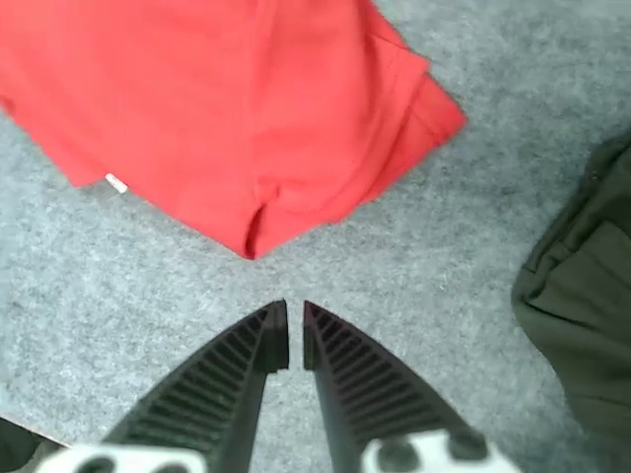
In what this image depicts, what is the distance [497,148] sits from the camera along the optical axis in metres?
0.234

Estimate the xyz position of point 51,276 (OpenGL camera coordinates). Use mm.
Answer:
(-161, -24, -275)

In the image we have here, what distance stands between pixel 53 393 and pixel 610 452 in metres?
0.332

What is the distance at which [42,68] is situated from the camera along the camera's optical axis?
21.1 cm

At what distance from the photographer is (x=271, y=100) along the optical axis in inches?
8.04

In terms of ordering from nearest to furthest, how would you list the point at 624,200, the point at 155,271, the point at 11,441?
the point at 624,200 → the point at 155,271 → the point at 11,441

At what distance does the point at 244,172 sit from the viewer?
21.6 cm

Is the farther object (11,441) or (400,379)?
(11,441)

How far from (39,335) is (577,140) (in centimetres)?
33.0

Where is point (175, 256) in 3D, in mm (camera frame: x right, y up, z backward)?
(-82, -12, -264)

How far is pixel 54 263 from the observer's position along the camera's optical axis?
27.3 centimetres

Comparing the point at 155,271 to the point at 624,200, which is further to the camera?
the point at 155,271

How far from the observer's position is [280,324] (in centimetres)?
12.3

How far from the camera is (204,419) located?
87 millimetres

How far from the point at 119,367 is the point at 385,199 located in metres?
0.191

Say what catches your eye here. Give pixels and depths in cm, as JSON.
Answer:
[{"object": "red shirt", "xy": [217, 109], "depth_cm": 20.7}]

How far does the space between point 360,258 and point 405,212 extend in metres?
0.036

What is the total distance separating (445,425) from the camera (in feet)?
0.274
